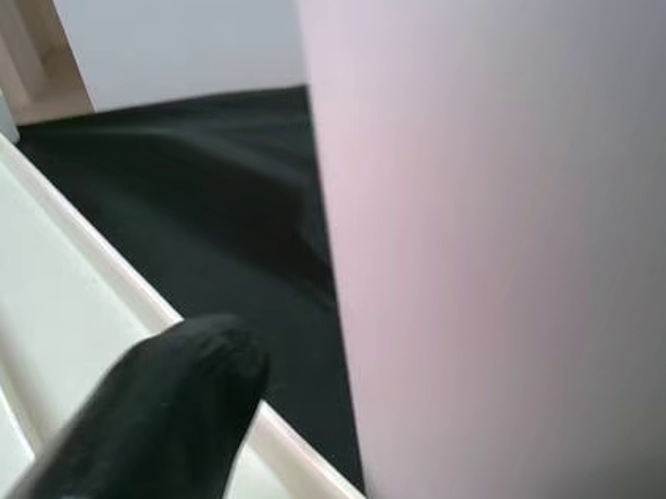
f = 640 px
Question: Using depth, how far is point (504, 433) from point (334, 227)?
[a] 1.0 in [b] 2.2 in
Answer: [a] 1.0 in

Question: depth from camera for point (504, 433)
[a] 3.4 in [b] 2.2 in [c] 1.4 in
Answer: [b] 2.2 in

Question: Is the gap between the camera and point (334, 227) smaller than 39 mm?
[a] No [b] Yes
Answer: [a] No

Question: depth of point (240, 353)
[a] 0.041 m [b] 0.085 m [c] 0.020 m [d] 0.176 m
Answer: [b] 0.085 m

